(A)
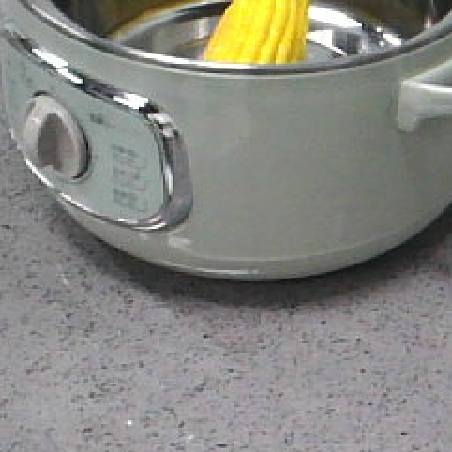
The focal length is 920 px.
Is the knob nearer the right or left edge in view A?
left
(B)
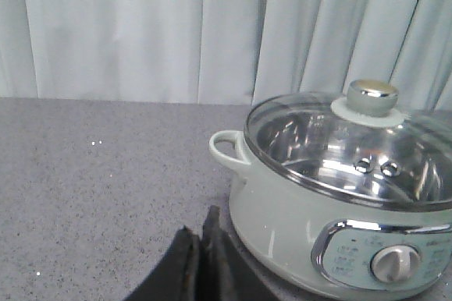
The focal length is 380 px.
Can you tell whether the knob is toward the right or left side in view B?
right
